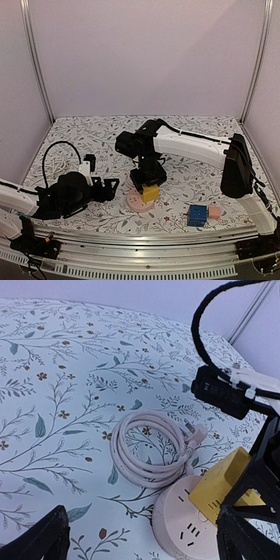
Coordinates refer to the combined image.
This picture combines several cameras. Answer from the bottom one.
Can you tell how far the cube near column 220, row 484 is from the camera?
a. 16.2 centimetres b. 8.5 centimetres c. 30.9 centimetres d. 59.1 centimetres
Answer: a
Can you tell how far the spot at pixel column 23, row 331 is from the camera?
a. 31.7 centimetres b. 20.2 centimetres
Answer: a
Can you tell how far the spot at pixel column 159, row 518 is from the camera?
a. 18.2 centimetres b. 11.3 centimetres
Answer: a
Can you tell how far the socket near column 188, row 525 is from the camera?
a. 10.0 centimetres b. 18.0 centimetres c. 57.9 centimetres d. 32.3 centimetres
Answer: b
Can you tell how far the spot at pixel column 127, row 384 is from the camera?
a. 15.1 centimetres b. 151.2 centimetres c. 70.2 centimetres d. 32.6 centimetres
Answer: d
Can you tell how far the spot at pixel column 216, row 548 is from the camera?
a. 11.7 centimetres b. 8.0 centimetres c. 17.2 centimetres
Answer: c
